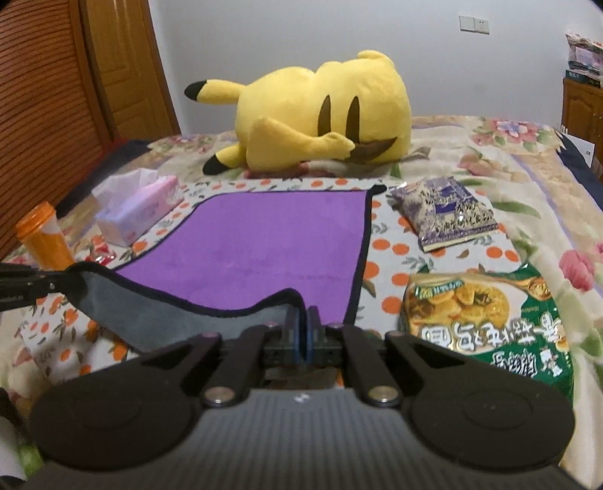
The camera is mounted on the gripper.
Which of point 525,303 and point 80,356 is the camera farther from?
point 80,356

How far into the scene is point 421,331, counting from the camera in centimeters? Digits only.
17.5

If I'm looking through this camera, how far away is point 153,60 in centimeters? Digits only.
140.6

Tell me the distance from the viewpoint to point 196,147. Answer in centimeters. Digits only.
86.2

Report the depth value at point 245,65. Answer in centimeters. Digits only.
143.5

